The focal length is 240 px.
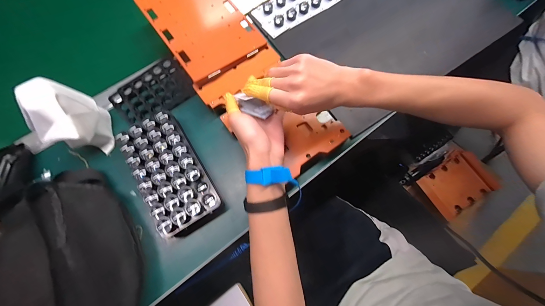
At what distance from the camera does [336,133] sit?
405mm

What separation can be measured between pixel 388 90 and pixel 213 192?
296mm

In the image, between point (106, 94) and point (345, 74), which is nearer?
point (345, 74)

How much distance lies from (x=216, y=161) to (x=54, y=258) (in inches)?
10.71

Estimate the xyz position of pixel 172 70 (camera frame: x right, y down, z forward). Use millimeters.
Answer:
(-204, -170, 482)

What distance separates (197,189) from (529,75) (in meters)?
0.920

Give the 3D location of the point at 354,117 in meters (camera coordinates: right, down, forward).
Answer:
(0.157, -0.069, 0.453)

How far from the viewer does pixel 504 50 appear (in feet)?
2.175

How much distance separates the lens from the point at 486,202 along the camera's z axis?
863 millimetres

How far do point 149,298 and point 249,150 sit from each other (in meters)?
0.266

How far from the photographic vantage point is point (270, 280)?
307 mm

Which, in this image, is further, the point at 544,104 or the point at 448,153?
the point at 448,153

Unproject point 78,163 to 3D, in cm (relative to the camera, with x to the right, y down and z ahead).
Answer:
(-34.6, 1.8, 42.1)

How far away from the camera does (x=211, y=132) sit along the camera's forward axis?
0.462 metres

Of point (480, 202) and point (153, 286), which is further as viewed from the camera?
point (480, 202)

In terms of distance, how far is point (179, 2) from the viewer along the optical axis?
0.464 metres

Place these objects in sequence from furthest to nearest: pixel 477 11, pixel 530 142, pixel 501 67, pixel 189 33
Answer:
pixel 501 67 > pixel 477 11 > pixel 189 33 > pixel 530 142

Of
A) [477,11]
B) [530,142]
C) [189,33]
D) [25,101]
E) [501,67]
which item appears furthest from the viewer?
[501,67]

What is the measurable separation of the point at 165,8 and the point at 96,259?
17.95 inches

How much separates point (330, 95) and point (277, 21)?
27.8 centimetres

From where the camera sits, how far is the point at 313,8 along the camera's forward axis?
52.2 centimetres

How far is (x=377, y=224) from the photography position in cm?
55.9

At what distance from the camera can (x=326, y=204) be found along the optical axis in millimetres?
582
